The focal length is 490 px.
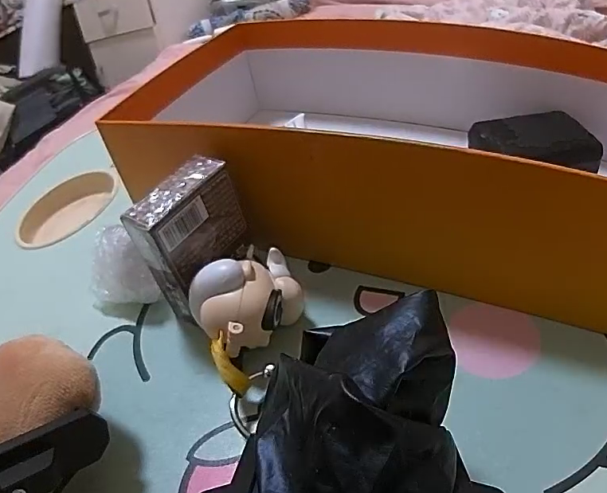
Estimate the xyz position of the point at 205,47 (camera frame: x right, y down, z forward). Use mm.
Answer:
(-58, -117, 267)

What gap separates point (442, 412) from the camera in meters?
0.091

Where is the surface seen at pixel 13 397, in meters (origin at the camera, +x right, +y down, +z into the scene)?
(-0.093, 0.043, 0.130)

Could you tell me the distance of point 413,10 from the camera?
95.0cm

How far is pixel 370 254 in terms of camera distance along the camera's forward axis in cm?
18.8

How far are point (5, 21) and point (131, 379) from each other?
2.147 metres

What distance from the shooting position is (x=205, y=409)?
0.165 m

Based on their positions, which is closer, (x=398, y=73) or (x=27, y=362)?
(x=27, y=362)

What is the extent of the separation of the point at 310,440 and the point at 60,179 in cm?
32.1

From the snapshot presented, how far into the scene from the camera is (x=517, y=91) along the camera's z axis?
0.231 meters

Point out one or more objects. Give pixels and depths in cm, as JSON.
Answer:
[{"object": "orange box", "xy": [429, 210], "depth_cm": 15.9}]

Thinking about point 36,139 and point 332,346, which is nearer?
point 332,346

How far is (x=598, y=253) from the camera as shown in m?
0.136

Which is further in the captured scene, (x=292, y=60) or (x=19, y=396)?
(x=292, y=60)

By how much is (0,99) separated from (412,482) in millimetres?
1841

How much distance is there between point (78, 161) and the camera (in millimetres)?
346

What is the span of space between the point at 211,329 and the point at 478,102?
0.603 feet

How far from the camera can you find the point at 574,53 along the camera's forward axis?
20.2cm
